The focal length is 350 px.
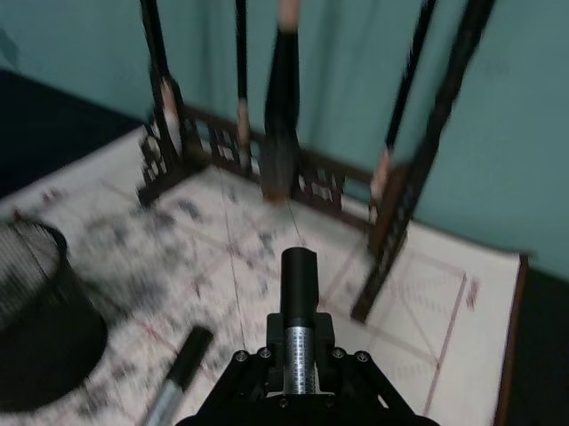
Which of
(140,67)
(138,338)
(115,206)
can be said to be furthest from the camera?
(140,67)

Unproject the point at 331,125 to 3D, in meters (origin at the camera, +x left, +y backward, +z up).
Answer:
(-0.053, -0.378, 0.095)

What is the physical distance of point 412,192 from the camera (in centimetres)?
23.7

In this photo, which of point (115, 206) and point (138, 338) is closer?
point (138, 338)

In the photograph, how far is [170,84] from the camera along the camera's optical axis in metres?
0.306

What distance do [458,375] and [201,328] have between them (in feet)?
0.619

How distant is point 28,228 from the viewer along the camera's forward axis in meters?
0.227

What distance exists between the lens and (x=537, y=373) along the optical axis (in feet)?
0.819

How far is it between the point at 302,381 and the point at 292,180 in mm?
173

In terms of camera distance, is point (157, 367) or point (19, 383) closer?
point (19, 383)

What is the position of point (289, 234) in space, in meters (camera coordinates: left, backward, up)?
(-0.007, -0.350, -0.022)

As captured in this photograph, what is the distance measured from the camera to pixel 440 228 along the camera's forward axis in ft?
1.220

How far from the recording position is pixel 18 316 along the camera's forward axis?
173mm

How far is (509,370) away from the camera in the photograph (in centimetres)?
25.0

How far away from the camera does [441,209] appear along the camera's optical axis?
1.189 ft

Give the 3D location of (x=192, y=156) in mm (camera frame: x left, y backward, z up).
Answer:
(91, -355, 58)

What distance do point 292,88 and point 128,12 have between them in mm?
339

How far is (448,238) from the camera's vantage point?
1.162ft

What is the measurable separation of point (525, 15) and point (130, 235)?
0.376 metres

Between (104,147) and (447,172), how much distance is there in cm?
41.6

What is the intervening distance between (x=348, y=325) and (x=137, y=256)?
0.198 m

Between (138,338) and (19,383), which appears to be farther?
(138,338)

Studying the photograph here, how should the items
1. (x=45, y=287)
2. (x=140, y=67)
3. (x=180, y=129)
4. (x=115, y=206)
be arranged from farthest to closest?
(x=140, y=67) → (x=115, y=206) → (x=180, y=129) → (x=45, y=287)
